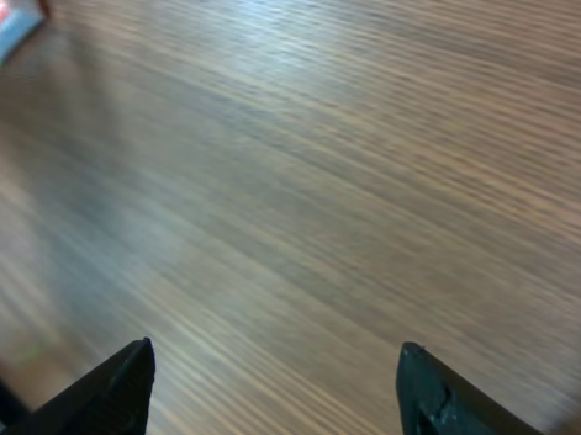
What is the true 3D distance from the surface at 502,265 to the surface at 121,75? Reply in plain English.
Around 237 millimeters.
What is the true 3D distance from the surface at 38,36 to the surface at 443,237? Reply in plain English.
Around 299 millimeters.
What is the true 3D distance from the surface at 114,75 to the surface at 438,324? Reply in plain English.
Around 238 millimeters.
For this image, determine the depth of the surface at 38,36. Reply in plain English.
I'd estimate 275 millimeters.
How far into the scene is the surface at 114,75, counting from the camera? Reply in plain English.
Roughly 250 millimeters.
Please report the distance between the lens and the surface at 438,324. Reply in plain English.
About 188 millimeters from the camera.
